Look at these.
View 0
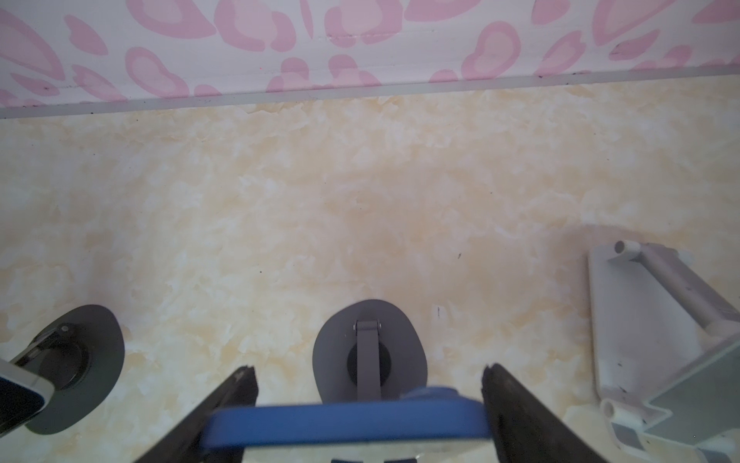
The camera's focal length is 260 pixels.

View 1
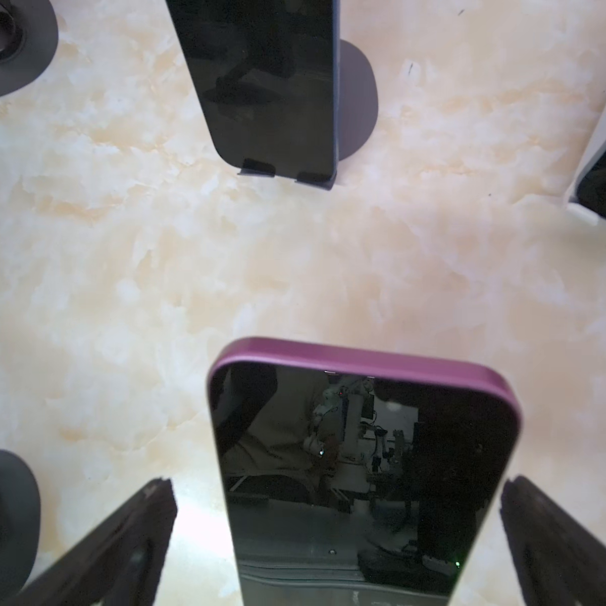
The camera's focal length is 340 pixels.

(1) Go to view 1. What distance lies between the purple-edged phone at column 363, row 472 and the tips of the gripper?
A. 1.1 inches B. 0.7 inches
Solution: B.
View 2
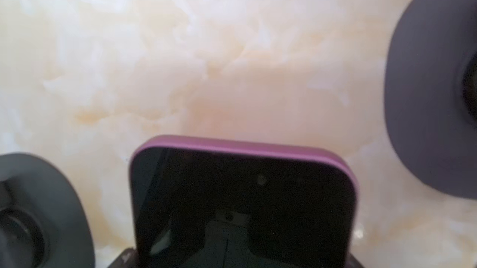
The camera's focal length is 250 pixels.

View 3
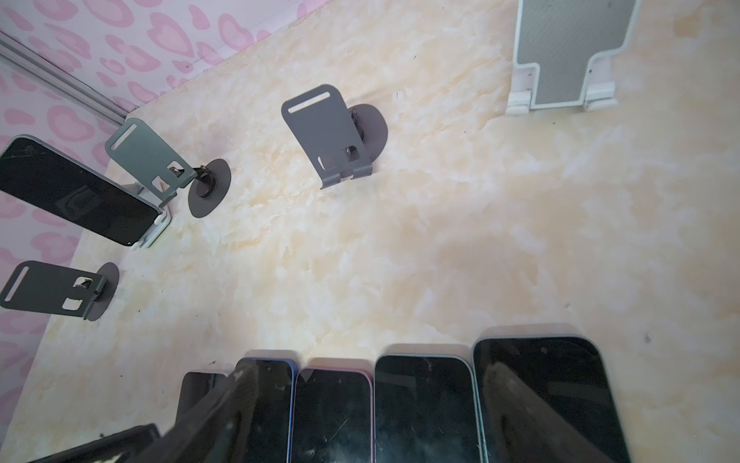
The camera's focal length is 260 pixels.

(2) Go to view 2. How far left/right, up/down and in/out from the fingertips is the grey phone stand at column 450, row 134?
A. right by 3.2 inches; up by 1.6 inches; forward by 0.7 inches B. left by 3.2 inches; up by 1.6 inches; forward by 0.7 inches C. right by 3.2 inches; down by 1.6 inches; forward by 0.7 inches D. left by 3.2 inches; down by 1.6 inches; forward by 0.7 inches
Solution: A.
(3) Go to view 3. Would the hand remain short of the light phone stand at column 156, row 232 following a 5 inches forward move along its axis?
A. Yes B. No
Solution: A.
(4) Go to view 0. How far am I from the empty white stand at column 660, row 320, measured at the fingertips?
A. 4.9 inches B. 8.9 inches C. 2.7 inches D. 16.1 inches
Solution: B.
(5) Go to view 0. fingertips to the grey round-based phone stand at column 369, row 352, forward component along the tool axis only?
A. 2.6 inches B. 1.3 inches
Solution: A.
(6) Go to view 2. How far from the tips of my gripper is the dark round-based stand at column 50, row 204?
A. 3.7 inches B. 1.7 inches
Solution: A.
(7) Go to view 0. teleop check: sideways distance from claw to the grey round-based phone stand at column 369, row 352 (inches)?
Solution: Right by 0.1 inches.
